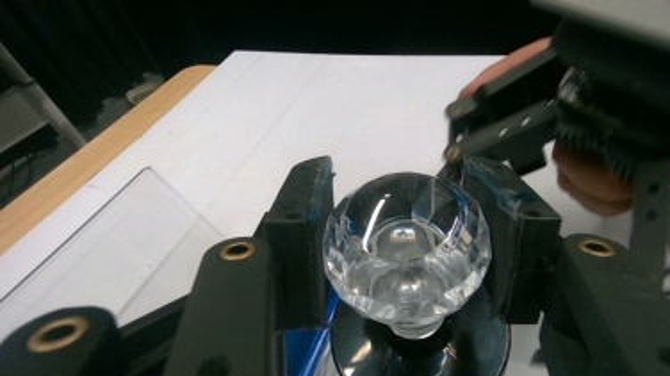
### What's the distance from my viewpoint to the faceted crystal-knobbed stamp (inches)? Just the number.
3.4

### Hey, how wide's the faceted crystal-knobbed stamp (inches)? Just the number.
1.4

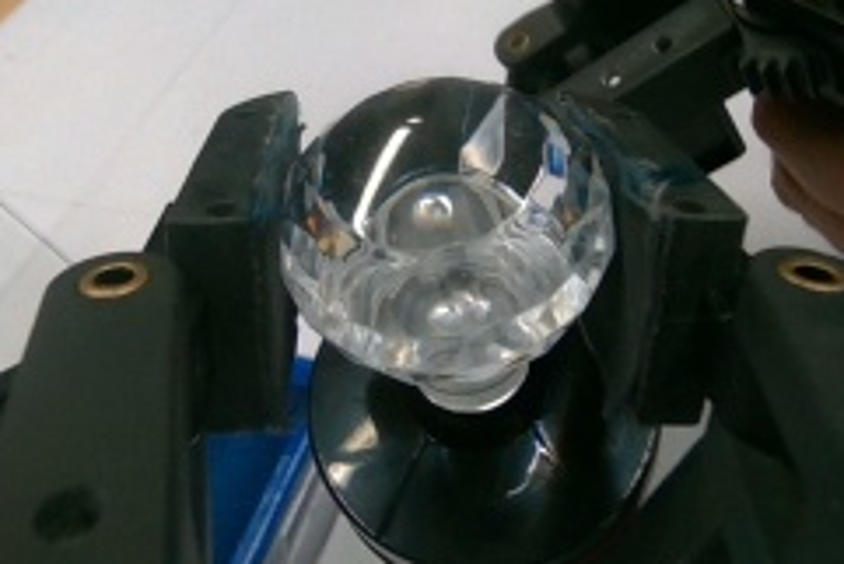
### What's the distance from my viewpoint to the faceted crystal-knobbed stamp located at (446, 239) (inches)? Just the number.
3.4

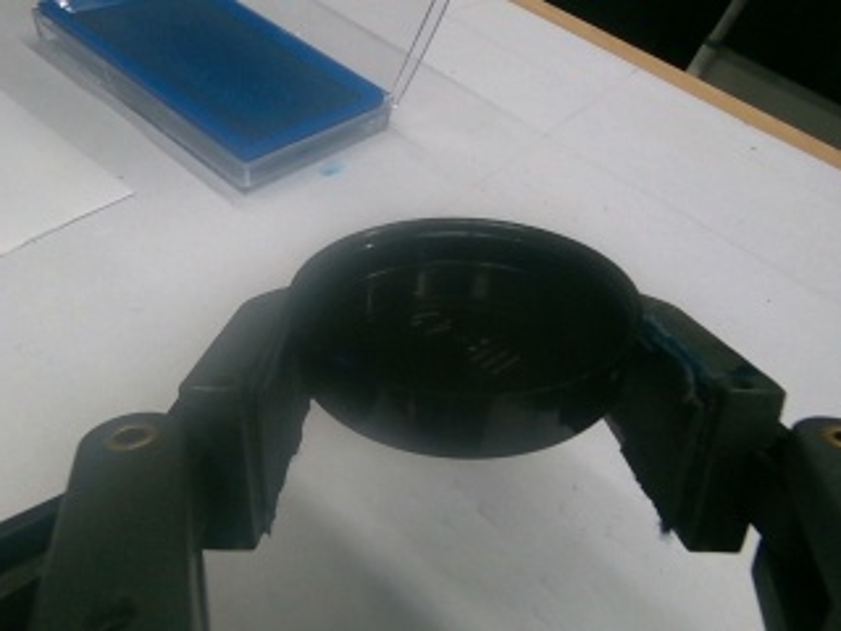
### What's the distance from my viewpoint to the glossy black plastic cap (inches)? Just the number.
3.6

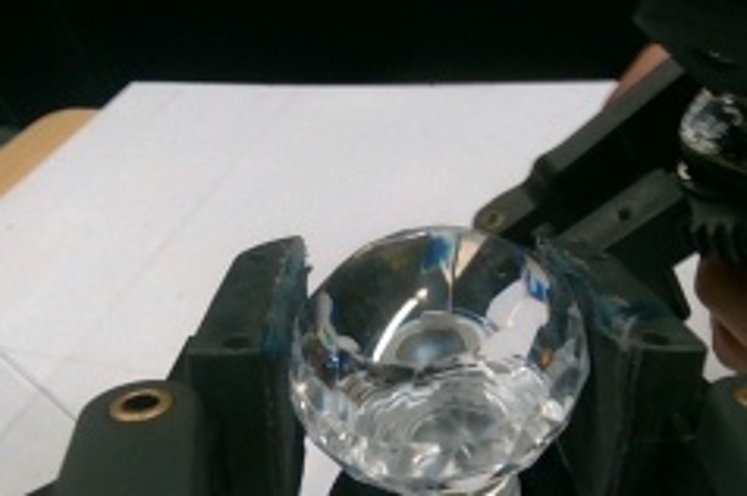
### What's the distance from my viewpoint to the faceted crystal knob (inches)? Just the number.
3.4

